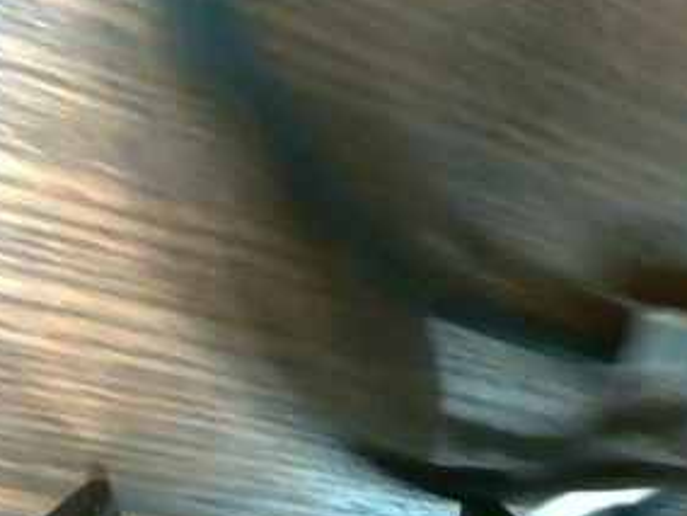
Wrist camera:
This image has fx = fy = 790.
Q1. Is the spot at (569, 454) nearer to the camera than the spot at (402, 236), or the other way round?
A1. The spot at (402, 236) is closer.

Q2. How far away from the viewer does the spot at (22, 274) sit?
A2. Close to 7.9 centimetres.

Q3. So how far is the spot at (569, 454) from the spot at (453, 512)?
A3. My estimate is 1.8 centimetres.

